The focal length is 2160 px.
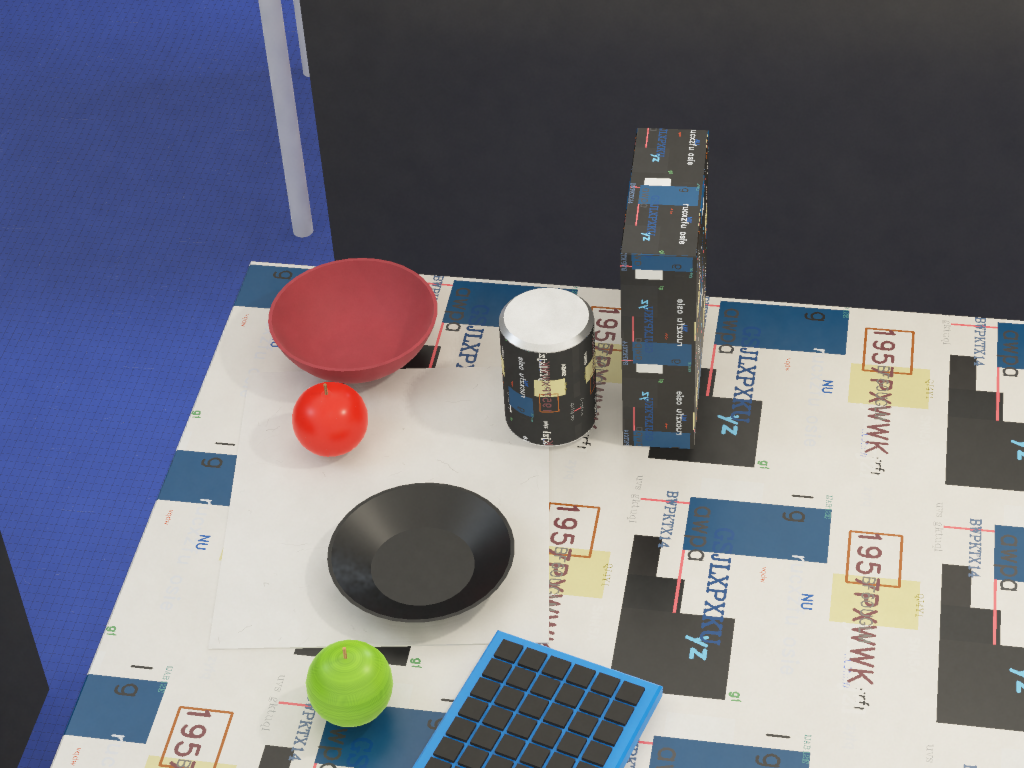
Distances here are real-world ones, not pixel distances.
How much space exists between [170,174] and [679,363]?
1.609 meters

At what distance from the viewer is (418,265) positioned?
7.346ft

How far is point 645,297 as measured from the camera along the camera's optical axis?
1608 mm

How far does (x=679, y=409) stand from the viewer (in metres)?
1.683

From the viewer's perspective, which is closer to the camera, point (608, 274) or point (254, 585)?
point (254, 585)

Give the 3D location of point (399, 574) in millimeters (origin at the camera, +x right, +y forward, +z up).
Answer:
(-85, 1624, -143)

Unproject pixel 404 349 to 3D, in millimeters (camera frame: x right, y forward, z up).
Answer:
(-90, 1801, 29)

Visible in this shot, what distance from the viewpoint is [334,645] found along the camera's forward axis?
4.971 feet

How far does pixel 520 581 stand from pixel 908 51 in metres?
0.665

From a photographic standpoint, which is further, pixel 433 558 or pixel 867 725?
pixel 433 558

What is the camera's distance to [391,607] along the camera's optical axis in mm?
1592

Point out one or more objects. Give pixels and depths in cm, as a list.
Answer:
- plate (421, 552): 163.9 cm
- can (548, 366): 165.5 cm

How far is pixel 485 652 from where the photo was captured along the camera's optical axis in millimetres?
1552

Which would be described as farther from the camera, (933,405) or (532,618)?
(933,405)

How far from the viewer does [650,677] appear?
154.8cm

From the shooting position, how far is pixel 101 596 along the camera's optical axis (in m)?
2.526

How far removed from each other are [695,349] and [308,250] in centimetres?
140.3

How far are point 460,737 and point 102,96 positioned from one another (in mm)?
1974
